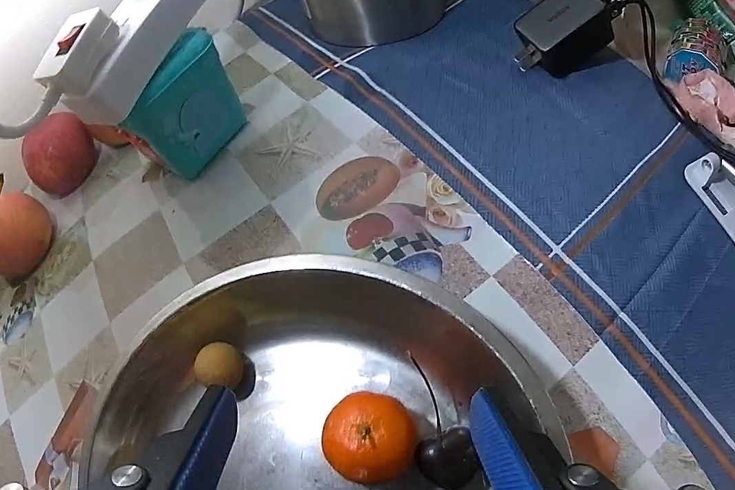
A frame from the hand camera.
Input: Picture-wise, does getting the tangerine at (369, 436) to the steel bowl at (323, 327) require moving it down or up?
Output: up
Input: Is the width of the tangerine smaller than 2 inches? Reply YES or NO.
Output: YES
